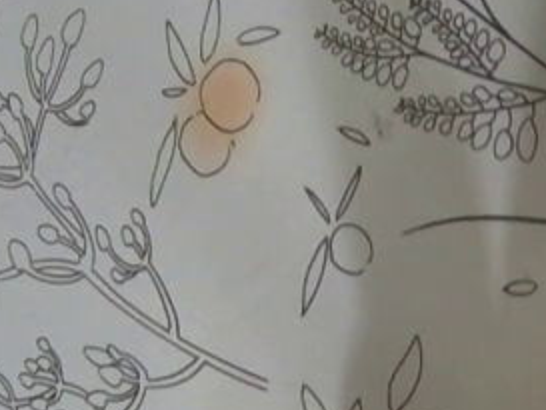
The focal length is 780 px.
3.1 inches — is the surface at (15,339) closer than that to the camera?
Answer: no
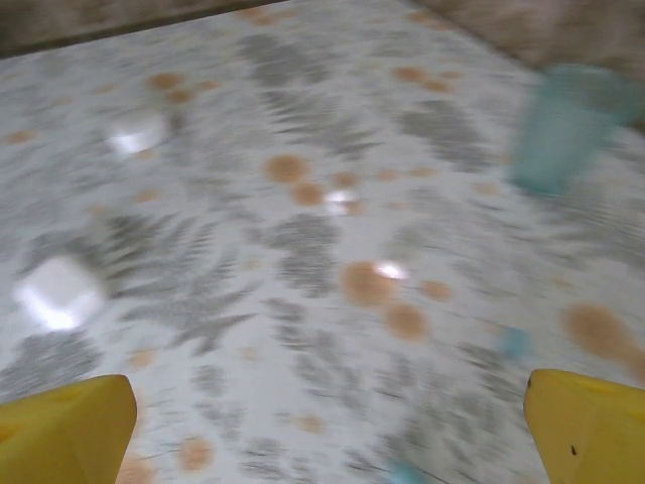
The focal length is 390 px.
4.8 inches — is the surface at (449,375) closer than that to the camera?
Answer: no
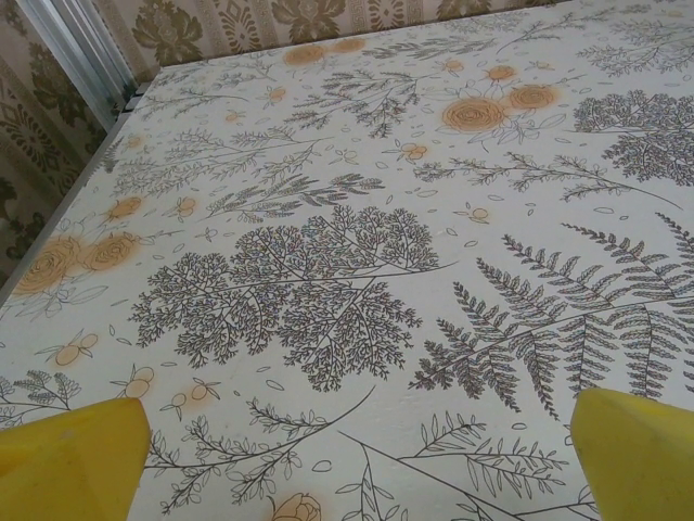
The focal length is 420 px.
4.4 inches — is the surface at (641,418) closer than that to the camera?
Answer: yes
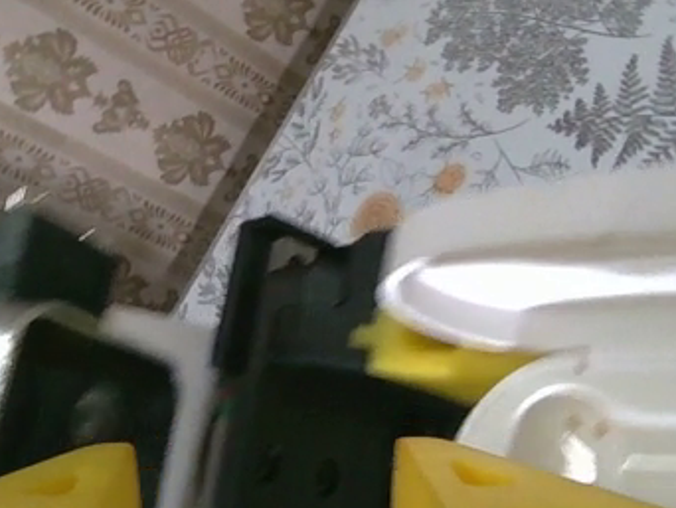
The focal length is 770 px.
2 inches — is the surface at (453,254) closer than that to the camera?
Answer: no
